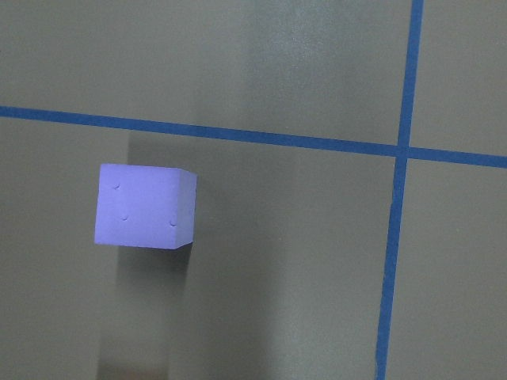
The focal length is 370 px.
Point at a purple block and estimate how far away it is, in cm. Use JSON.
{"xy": [145, 205], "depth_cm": 27.2}
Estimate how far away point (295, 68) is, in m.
0.33
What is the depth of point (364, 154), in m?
0.33
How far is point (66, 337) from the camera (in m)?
0.33
